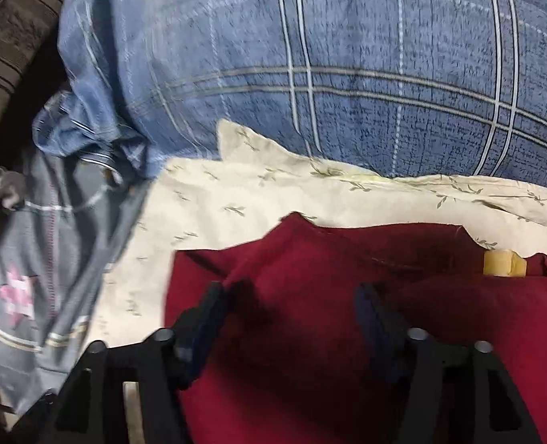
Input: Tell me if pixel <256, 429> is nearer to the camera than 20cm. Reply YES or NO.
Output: YES
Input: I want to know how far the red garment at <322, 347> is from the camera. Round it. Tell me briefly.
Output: The red garment at <322, 347> sits about 11cm away.
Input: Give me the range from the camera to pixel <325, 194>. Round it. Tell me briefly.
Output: Approximately 18cm.
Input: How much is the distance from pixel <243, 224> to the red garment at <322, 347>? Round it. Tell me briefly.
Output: Around 12cm, point to point.
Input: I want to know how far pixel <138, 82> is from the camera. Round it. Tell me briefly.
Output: It's about 22cm away.
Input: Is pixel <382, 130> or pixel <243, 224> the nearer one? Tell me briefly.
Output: Pixel <382, 130> is in front.
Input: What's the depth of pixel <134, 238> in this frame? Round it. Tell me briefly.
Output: Its depth is about 23cm.
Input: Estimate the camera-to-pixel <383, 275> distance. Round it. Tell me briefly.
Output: About 12cm.
